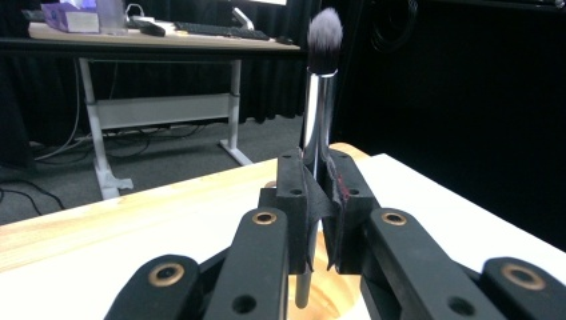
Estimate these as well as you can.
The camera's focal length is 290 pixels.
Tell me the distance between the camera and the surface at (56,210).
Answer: 127 centimeters or so.
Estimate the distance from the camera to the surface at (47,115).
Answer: Depth: 148 centimeters.
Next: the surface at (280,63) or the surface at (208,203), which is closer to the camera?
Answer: Should be the surface at (208,203).
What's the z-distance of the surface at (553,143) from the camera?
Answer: Maybe 87 centimeters.
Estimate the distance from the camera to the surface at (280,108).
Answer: Looks like 248 centimeters.
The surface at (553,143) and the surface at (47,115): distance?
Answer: ~213 centimeters
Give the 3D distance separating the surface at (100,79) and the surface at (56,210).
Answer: I get 63 centimeters.
